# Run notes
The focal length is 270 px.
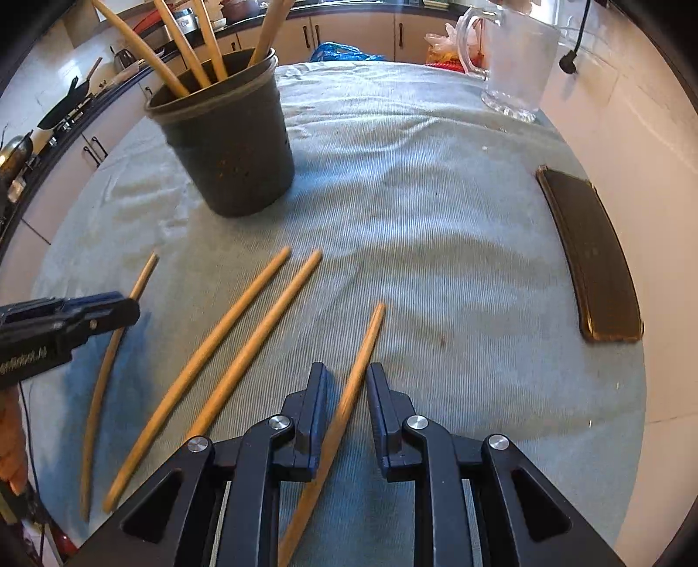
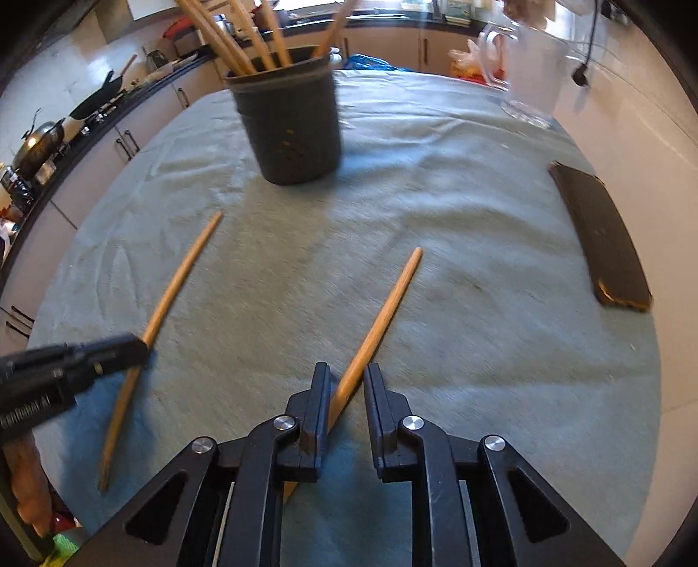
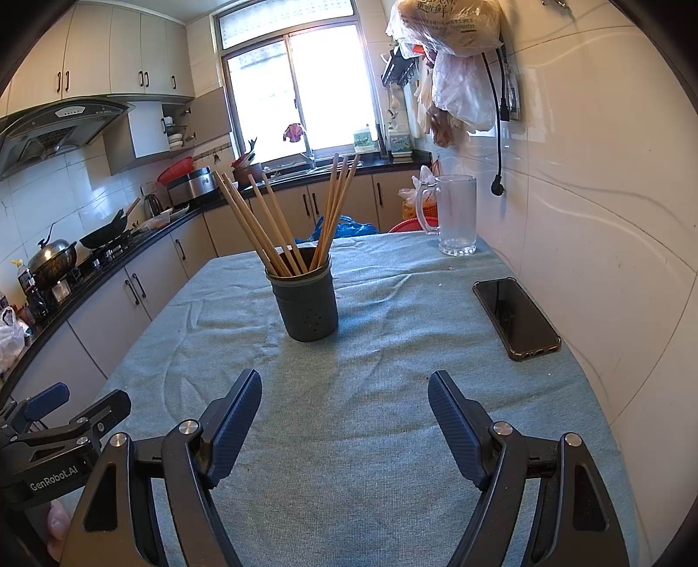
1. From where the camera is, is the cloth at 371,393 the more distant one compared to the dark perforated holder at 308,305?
no
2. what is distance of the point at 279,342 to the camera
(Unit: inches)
14.1
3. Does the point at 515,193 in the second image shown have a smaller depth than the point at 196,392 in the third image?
yes
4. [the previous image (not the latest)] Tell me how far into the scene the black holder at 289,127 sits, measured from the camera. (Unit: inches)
6.0
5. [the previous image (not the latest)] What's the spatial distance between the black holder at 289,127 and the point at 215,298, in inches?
4.9
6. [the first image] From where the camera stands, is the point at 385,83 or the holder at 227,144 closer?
holder at 227,144
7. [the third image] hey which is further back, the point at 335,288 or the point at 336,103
point at 336,103
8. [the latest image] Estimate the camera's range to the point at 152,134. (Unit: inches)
46.3
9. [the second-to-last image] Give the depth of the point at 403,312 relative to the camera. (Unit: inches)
5.6
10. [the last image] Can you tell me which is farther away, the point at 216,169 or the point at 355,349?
point at 216,169
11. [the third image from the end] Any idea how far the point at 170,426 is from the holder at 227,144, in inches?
6.4
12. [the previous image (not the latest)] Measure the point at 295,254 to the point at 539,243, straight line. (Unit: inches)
6.8
